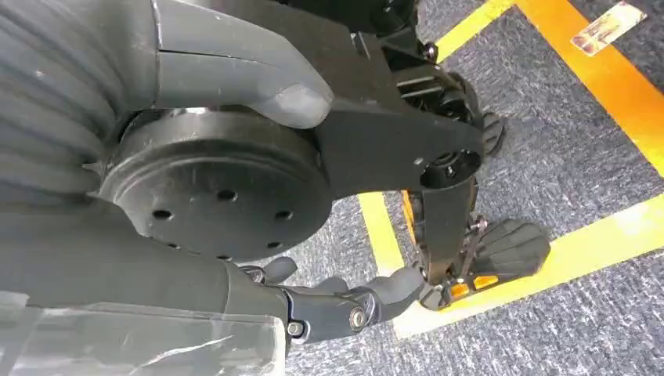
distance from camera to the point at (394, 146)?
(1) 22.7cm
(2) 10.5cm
1
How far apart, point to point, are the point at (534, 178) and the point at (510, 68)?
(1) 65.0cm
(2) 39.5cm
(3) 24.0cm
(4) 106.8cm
3
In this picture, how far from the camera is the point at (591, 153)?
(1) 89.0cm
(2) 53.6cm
2
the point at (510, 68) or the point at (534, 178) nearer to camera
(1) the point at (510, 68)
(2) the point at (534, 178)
2
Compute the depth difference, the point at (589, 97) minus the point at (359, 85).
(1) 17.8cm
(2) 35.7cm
2
